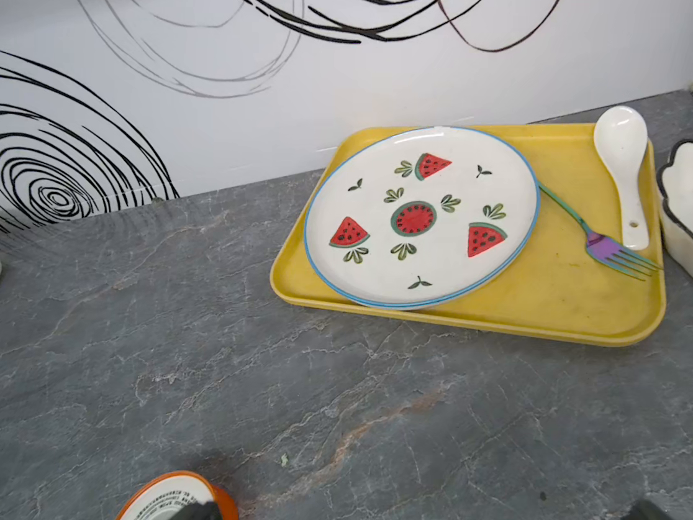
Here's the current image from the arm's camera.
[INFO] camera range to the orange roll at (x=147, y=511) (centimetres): 26.8
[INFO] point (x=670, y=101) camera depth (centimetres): 37.3
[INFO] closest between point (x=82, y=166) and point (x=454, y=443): point (x=454, y=443)
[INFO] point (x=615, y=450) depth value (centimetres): 21.3
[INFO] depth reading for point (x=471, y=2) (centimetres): 38.6
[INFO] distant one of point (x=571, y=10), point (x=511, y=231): point (x=571, y=10)
